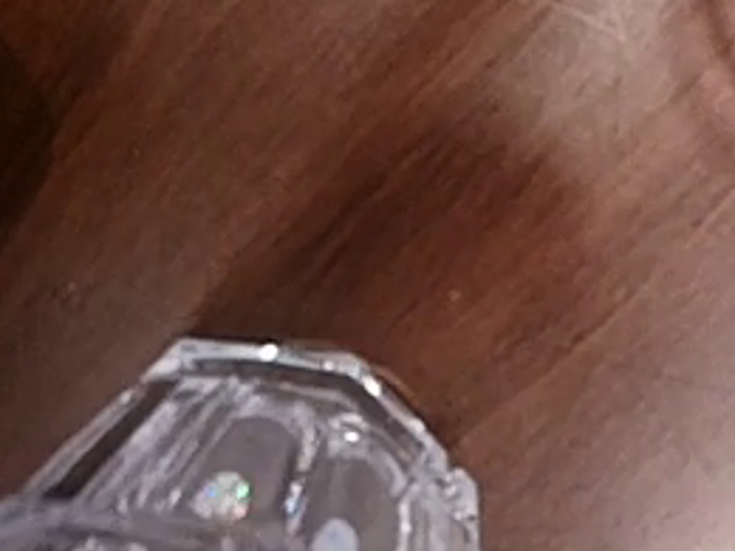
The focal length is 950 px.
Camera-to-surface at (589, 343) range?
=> Estimated at 0.137 meters.
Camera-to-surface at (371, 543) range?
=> Estimated at 0.136 meters.
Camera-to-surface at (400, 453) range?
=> Estimated at 0.142 meters.
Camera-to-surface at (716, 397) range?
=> Estimated at 0.135 meters.
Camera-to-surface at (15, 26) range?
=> Estimated at 0.143 meters.
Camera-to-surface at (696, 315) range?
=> Estimated at 0.134 meters.
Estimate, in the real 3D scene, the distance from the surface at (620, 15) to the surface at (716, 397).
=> I'd say 0.058 meters.
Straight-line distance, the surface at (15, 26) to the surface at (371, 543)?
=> About 0.098 meters, straight-line.
